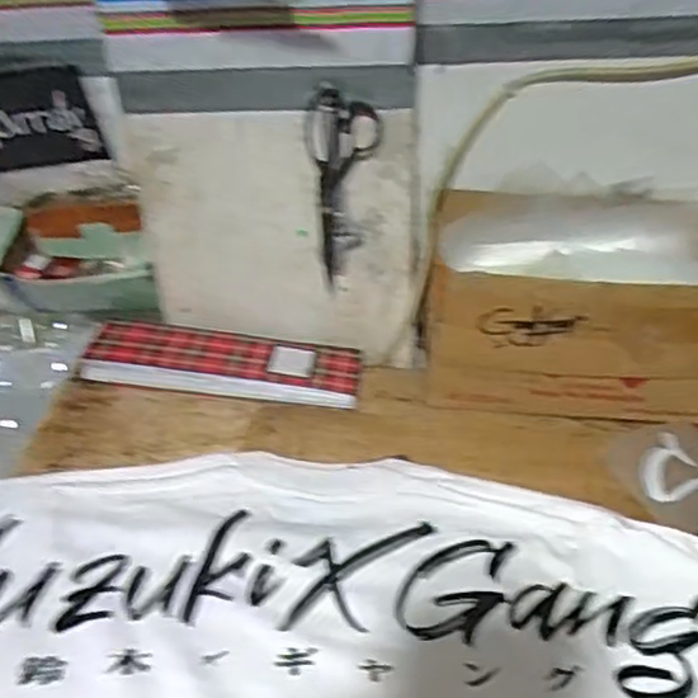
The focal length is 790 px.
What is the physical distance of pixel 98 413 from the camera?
885mm

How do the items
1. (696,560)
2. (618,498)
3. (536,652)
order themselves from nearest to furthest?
(536,652), (696,560), (618,498)

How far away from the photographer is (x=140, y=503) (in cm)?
75.1

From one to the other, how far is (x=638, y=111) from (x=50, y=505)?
32.36 inches

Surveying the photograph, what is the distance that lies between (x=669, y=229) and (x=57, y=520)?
0.831 meters

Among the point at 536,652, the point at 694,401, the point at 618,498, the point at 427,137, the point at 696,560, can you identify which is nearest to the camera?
the point at 536,652

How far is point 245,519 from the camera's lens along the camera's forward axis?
2.449 ft

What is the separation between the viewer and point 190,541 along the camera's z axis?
0.724m

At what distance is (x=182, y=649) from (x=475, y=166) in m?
0.678

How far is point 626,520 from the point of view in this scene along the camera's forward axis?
2.514 ft

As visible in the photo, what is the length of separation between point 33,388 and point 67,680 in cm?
57.2

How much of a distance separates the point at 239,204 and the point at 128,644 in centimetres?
48.4

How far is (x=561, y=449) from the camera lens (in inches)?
34.64

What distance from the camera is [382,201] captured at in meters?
0.889

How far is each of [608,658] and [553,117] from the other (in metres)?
0.659

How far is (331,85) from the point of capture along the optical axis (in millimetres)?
824

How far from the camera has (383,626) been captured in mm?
666

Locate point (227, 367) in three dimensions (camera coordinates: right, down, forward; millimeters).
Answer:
(-142, 22, 934)

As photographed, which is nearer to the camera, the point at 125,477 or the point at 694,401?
the point at 125,477

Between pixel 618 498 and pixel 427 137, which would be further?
pixel 427 137

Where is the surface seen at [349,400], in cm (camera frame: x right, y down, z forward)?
(0.1, 6.0, 92.9)

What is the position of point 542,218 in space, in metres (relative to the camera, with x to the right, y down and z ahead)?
(0.261, -0.176, 1.062)
